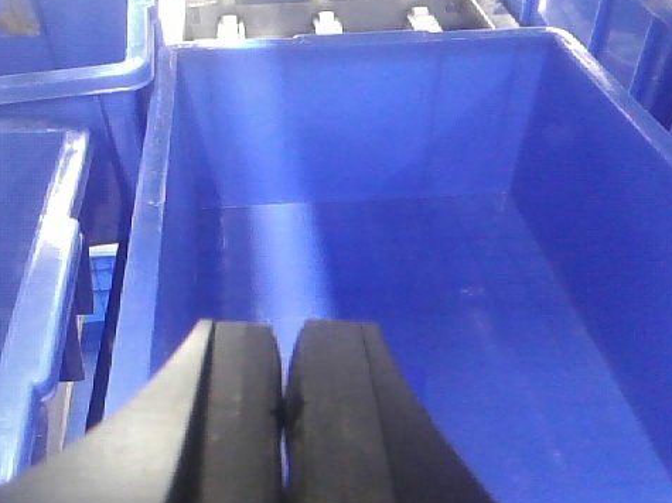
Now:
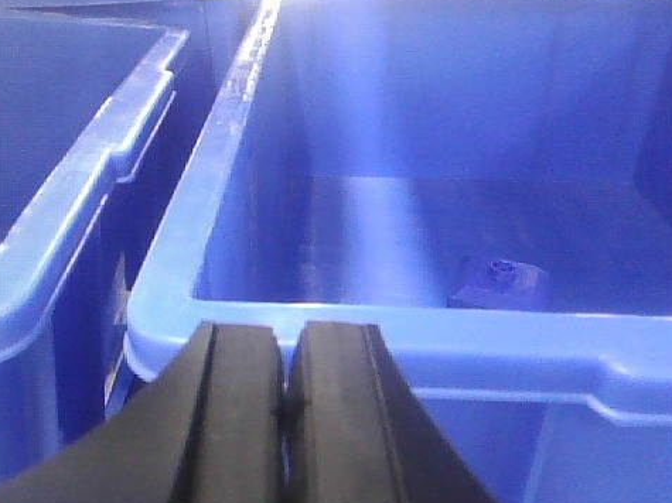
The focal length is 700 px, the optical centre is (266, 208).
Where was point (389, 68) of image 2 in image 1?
[287, 110]
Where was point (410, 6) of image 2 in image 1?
[303, 54]
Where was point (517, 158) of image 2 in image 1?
[408, 178]
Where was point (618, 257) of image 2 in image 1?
[494, 286]
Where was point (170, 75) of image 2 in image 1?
[78, 223]
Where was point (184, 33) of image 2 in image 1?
[85, 132]
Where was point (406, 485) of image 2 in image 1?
on the gripper
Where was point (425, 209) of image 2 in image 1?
[327, 241]
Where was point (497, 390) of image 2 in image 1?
out of view
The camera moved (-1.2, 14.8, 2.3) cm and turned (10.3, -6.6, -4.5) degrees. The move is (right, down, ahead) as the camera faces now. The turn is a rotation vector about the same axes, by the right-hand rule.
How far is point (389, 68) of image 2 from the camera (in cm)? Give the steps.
In image 1: (287, 110)
Lens distortion: small
With the camera's turn undone = (287, 110) rotated by (-10.3, 6.6, 4.5) degrees = (371, 241)
Shift in y = 241 - 68 = 173 px
Pixels from centre = 241 - 208 = 33 px
Depth = (focal length * move down - pixels from centre * move ahead) / shift = (700 * 14.8 - 33 * 2.3) / 173 = (10360 - 75.9) / 173 = 10284.1 / 173 = 59.4 cm
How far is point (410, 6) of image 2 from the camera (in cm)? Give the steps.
In image 1: (303, 54)
Lens distortion: small
With the camera's turn undone = (303, 54) rotated by (-10.3, 6.6, 4.5) degrees = (390, 188)
Shift in y = 188 - 6 = 182 px
Pixels from centre = 188 - 208 = -20 px
Depth = (focal length * move down - pixels from centre * move ahead) / shift = (700 * 14.8 - (-20) * 2.3) / 182 = (10360 - (-46)) / 182 = 10406 / 182 = 57.2 cm
